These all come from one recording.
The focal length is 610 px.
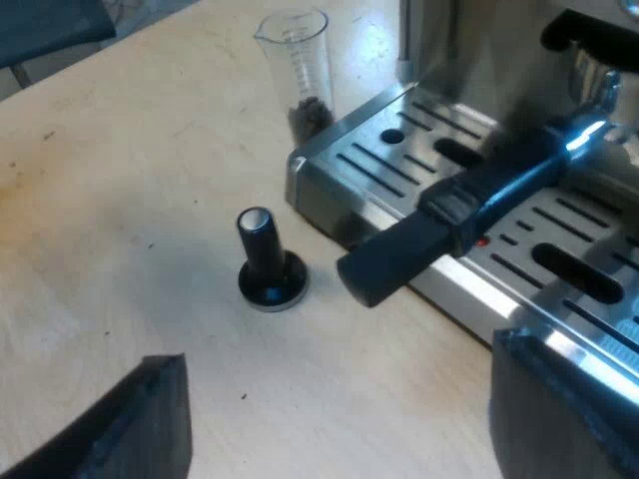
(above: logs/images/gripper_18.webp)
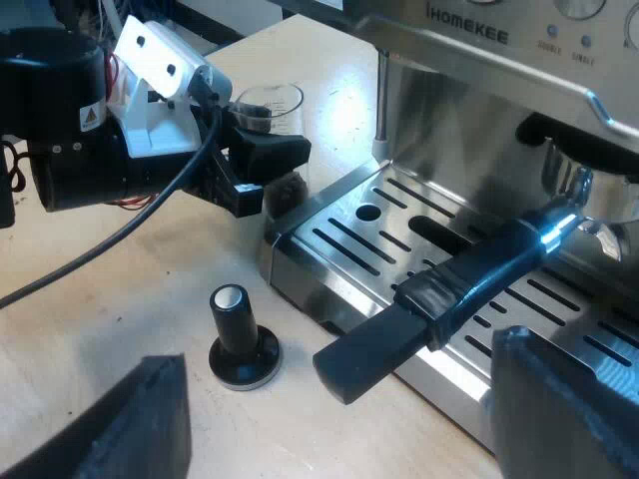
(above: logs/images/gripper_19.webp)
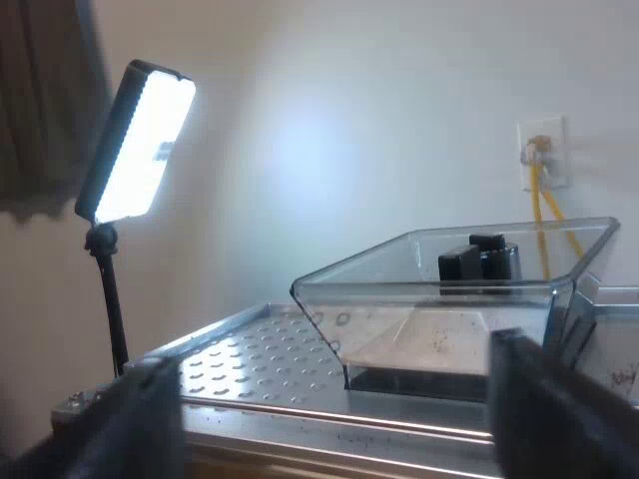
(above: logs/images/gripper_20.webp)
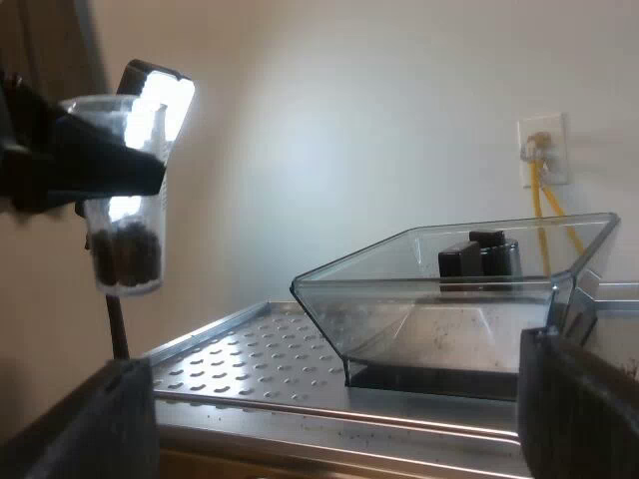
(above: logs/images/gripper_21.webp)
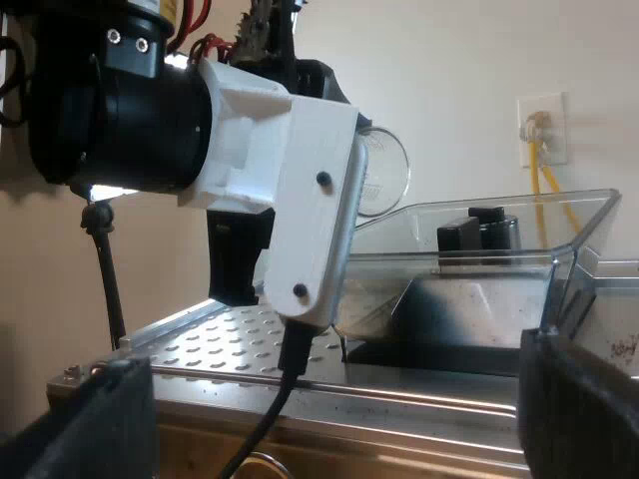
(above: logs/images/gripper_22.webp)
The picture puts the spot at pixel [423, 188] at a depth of 1137mm.
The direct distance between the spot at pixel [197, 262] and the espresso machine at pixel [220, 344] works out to 1075mm.
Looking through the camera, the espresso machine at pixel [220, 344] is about 371mm away.
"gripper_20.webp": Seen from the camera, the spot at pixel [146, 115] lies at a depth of 778mm.
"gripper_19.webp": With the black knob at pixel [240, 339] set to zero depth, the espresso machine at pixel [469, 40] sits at -163mm.
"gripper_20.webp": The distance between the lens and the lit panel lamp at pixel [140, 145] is 805mm.
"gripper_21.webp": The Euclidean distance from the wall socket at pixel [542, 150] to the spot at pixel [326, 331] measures 834mm.
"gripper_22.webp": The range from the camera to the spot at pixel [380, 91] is 1144mm.
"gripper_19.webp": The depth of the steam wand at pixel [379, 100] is 435mm.
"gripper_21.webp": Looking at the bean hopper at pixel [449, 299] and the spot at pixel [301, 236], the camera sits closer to the bean hopper at pixel [449, 299].
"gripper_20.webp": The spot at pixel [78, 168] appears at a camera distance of 1624mm.
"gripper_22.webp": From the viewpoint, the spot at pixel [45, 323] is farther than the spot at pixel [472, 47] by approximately 720mm.
